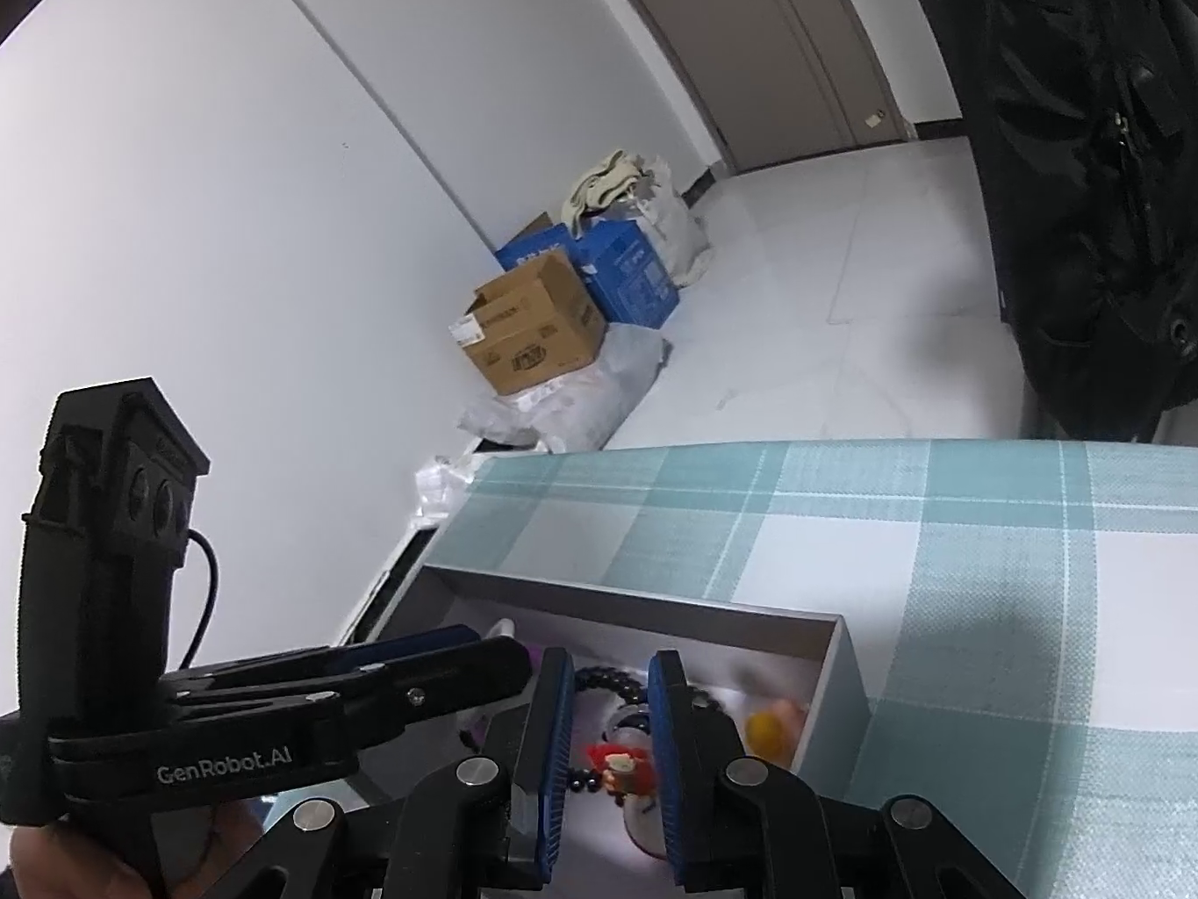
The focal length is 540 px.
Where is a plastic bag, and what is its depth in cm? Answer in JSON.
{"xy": [578, 408], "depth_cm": 104.7}
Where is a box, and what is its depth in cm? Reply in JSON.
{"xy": [530, 326], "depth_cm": 104.9}
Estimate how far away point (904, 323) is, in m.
0.884
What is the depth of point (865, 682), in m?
0.160
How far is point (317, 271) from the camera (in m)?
0.898
